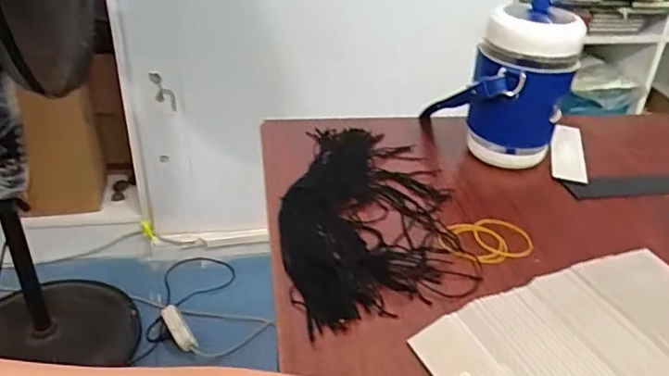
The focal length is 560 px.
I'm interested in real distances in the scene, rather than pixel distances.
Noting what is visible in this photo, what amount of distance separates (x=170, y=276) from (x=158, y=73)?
55.2 centimetres

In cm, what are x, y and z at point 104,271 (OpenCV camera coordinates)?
(-58.5, 21.3, 143.4)

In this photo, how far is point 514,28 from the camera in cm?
49.6

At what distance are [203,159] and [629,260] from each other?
3.611ft

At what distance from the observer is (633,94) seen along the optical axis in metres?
1.614

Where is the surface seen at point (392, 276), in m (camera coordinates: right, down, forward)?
(0.042, 0.064, 0.410)

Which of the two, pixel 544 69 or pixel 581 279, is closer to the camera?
pixel 581 279

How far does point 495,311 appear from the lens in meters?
0.373

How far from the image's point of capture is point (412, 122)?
0.661 meters

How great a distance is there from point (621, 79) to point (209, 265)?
4.238 feet

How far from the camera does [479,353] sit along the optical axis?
1.177 feet

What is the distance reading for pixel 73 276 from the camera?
1408 millimetres

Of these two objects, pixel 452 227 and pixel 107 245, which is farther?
pixel 107 245

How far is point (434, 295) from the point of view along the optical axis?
0.405 m

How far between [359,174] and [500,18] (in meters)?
0.186

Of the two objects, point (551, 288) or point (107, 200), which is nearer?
point (551, 288)

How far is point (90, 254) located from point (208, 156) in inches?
17.55

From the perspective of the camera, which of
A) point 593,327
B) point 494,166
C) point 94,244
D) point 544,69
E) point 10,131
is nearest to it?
point 593,327

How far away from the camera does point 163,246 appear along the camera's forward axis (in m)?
1.501

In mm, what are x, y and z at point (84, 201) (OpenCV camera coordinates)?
(-680, 37, 1537)

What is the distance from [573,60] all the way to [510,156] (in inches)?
4.19

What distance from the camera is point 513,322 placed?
14.51 inches

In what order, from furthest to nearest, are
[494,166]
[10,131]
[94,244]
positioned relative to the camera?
1. [94,244]
2. [10,131]
3. [494,166]
